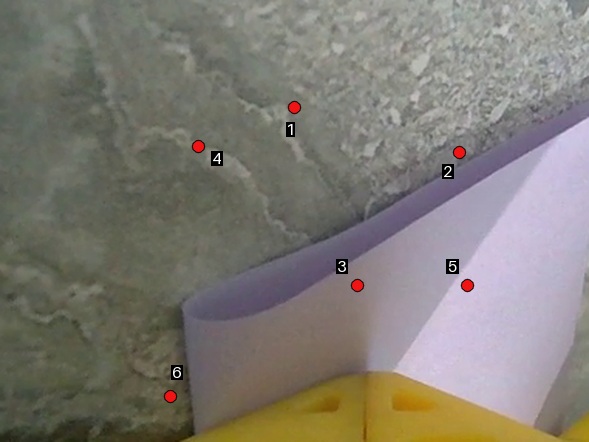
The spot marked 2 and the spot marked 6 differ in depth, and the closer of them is the spot marked 6.
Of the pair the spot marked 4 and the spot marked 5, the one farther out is the spot marked 5.
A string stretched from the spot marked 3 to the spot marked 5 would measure one inch.
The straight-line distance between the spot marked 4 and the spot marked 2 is two inches.
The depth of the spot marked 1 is three inches.
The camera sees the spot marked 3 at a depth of three inches.
